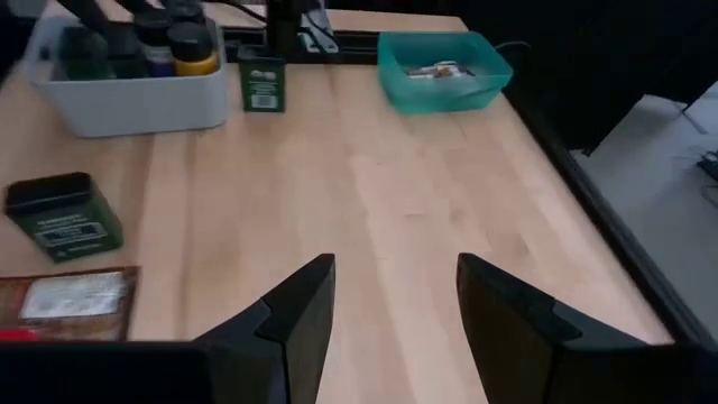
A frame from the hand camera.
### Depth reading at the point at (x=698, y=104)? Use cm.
around 250.0 cm

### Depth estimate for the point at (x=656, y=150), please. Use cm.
around 210.0 cm

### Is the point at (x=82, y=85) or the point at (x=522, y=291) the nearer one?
the point at (x=522, y=291)

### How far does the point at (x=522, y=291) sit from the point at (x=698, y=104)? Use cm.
around 342.2 cm

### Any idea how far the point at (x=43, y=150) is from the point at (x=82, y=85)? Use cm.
around 10.1 cm

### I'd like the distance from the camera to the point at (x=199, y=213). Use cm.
around 38.8 cm

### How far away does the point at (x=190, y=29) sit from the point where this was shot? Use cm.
around 39.4 cm

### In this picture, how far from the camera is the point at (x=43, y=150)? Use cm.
around 40.1 cm

